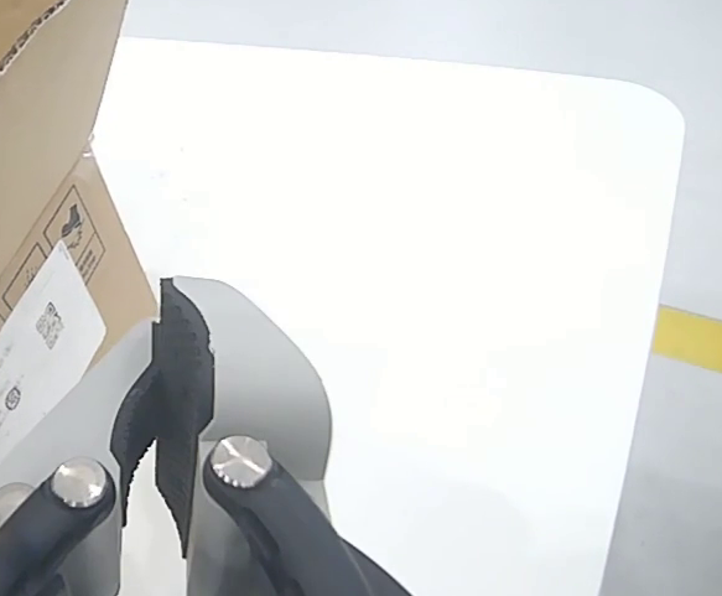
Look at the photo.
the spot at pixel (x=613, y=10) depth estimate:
171.9 centimeters
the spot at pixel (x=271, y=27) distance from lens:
170.2 centimeters
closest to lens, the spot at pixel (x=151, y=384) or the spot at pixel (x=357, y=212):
The spot at pixel (x=151, y=384)
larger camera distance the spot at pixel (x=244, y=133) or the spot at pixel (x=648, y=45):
The spot at pixel (x=648, y=45)
